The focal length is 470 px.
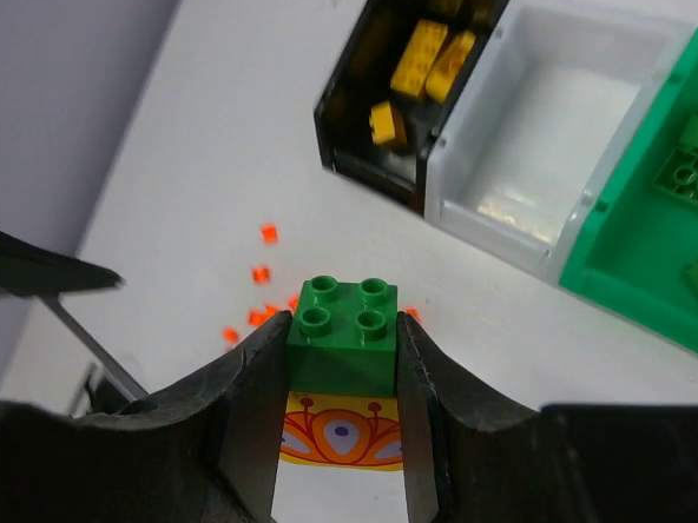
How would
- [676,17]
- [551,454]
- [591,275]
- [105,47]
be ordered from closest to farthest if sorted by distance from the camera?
[551,454] → [591,275] → [676,17] → [105,47]

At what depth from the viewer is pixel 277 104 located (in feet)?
1.745

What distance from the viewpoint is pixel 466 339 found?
404 millimetres

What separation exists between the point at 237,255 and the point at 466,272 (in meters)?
0.266

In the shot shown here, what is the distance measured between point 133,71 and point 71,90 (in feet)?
0.295

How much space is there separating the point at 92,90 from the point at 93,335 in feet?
1.111

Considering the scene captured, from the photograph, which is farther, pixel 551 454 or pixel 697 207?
pixel 697 207

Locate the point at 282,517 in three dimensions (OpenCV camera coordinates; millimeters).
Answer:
(-69, 265, 475)

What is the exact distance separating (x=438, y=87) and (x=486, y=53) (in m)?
0.079

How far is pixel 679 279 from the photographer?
1.087 feet

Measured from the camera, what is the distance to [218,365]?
10.0 cm

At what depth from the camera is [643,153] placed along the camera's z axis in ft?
0.935

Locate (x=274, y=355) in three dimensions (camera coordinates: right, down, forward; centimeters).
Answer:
(-1.8, 2.3, 11.5)

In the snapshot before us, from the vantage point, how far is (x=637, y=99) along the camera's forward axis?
291mm

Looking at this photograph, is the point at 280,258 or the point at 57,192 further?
the point at 57,192

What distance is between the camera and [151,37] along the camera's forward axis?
66.7 centimetres

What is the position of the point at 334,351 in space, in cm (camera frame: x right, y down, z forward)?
(-0.4, 2.5, 13.0)

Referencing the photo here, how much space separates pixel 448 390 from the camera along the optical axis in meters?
0.084

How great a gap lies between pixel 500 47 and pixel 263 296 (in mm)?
335

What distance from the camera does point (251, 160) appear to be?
1.780 ft

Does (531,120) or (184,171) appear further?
(184,171)

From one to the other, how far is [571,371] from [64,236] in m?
0.706

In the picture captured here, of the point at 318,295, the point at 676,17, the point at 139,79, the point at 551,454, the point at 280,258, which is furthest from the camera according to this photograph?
the point at 139,79
